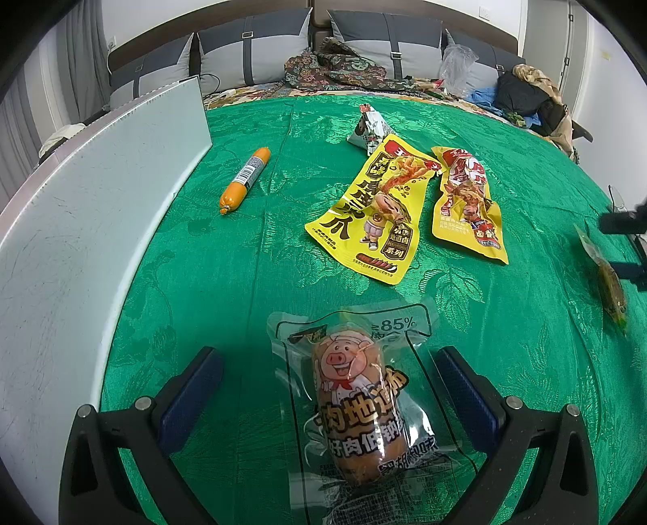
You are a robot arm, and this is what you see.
The scene depth at the spot at column 320, row 336 is 5 inches.
Looking at the spot at column 164, row 141 and the spot at column 378, row 299, the one further back is the spot at column 164, row 141.
The spot at column 309, row 253 and the spot at column 127, row 202 are 5 inches apart.
